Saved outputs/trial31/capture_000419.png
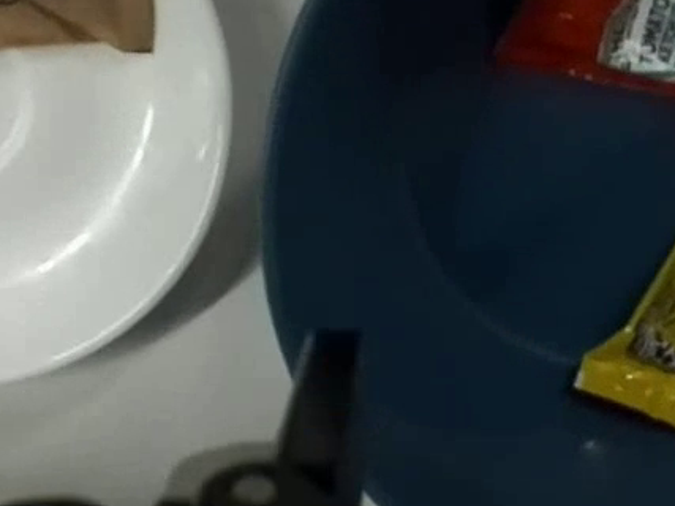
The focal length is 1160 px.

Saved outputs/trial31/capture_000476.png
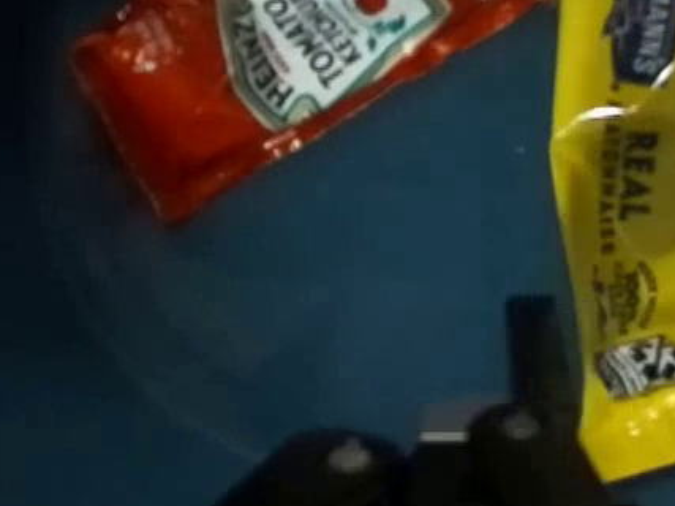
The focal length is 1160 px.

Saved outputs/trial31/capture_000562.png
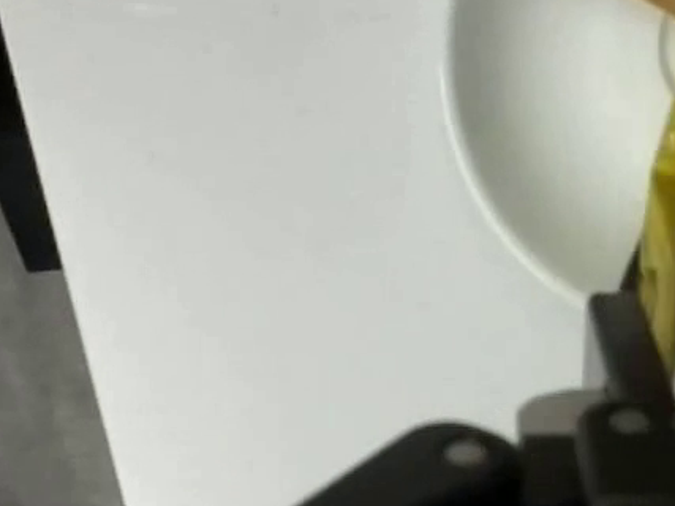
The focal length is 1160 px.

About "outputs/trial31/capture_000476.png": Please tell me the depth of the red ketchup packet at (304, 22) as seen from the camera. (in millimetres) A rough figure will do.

The camera is 169 mm from the red ketchup packet at (304, 22).

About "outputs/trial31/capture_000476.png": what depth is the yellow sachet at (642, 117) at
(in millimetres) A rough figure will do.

Approximately 174 mm.

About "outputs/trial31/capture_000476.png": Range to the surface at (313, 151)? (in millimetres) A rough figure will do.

Looks like 183 mm.

